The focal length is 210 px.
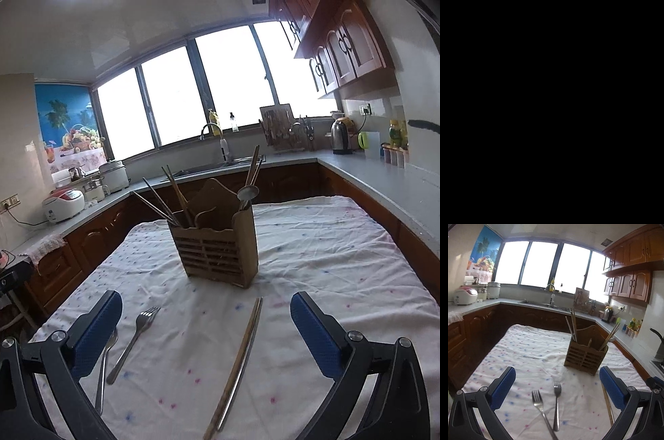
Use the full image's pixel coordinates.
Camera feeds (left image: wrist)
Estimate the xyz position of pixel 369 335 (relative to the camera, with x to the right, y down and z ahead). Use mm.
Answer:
(208, 150, 196)

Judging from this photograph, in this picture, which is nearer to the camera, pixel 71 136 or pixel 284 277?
pixel 284 277

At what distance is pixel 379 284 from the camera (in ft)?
0.875

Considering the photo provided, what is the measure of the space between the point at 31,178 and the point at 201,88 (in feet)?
5.850

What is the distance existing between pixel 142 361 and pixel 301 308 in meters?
0.269

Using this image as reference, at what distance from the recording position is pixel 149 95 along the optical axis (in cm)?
194.3

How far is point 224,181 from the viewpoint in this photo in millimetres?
1423

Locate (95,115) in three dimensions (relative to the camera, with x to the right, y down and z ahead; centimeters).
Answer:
(-150.6, -132.5, 199.7)

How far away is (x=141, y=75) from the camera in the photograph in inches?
71.83

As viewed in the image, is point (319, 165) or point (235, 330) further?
point (319, 165)

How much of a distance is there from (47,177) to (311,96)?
253.3 centimetres

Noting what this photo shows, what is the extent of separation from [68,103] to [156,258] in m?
2.285

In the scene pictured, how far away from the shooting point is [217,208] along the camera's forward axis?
39.9 cm

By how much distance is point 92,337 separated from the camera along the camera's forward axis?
0.213ft

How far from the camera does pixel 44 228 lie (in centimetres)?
118.6

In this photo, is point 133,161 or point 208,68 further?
point 133,161

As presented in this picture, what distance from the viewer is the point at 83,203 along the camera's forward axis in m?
1.336
